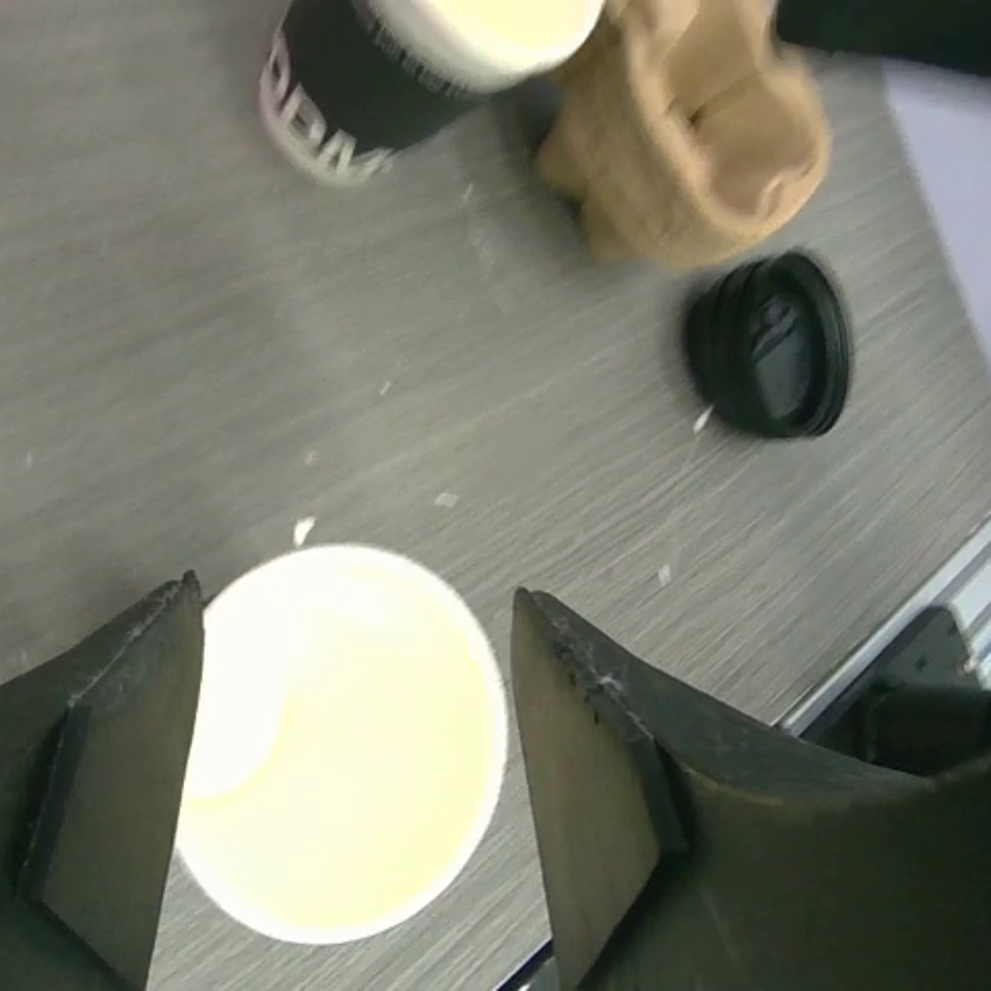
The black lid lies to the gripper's right.
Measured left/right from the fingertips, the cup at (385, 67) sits 0.8 cm right.
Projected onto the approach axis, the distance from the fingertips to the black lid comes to 25.8 cm.
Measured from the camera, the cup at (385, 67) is 27.9 cm away.
